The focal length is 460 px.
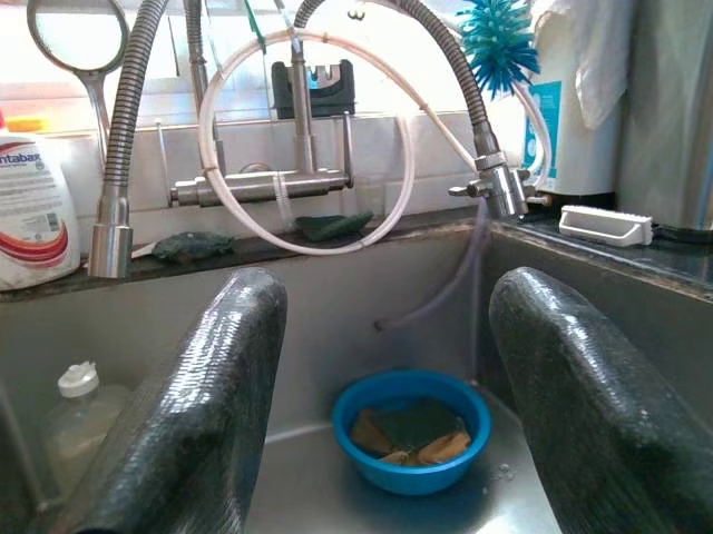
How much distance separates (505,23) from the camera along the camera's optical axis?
13.80 inches

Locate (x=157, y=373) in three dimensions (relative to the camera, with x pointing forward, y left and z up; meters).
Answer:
(0.063, 0.028, -0.015)

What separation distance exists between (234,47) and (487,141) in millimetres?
260

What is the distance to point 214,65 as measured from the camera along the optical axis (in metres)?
0.418

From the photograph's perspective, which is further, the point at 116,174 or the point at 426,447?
the point at 426,447

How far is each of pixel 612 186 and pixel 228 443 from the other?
49.9 cm

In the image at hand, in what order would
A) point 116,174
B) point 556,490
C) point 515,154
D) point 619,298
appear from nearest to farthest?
point 556,490, point 116,174, point 619,298, point 515,154

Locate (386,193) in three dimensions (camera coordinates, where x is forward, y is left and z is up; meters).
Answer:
(0.520, -0.033, 0.085)

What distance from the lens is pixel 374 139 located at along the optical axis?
20.15 inches

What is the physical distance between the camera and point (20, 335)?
0.388 m

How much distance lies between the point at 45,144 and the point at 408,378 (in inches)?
17.03

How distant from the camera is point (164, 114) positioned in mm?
486

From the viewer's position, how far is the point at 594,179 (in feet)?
1.499

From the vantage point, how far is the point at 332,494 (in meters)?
0.431

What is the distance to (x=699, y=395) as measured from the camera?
0.999ft

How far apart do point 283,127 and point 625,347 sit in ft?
1.518

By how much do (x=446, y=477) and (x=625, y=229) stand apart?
0.276 m

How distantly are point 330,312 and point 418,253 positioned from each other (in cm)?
11.9

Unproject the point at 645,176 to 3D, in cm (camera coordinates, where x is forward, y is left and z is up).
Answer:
(41.1, -27.0, 8.3)

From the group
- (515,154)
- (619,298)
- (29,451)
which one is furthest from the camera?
(515,154)

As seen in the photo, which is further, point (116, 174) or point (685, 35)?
point (685, 35)

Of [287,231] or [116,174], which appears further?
[287,231]

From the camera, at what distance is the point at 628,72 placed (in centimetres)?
41.7
